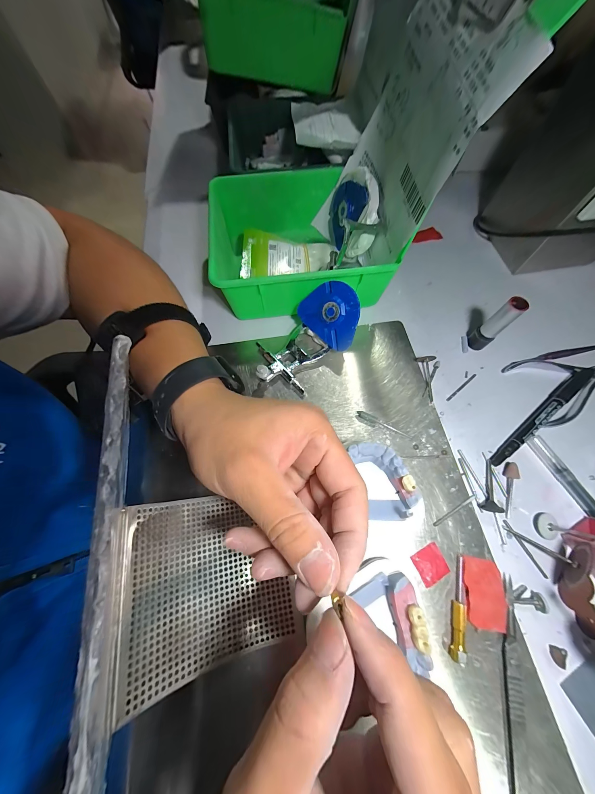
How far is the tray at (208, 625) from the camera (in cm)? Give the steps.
Opposite edges: (129, 507), (129, 721)
True span across the line of sight ≈ 14.2 cm
Span in the image = 721 − 507 = 214 px
Focal length ≈ 260 px
Depth = focal length × true span ÷ span in the image = 260 × 14.2 ÷ 214 = 17.3 cm
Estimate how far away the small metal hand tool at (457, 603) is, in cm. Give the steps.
Opposite edges: (459, 555), (457, 662)
True span across the line of sight ≈ 7.6 cm
Span in the image = √((459 − 457)² + (662 − 555)²) = 107 px
Depth = focal length × true span ÷ span in the image = 260 × 7.6 ÷ 107 = 18.5 cm
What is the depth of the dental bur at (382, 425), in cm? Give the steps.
Opposite edges: (355, 414), (410, 438)
True span across the line of sight ≈ 5.4 cm
Span in the image = √((410 − 355)² + (438 − 414)²) = 60 px
Depth = focal length × true span ÷ span in the image = 260 × 5.4 ÷ 60 = 23.4 cm
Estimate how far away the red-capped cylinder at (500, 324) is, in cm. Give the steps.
Opposite edges: (468, 347), (525, 299)
True span across the line of sight ≈ 7.0 cm
Span in the image = √((525 − 468)² + (347 − 299)²) = 75 px
Depth = focal length × true span ÷ span in the image = 260 × 7.0 ÷ 75 = 24.3 cm
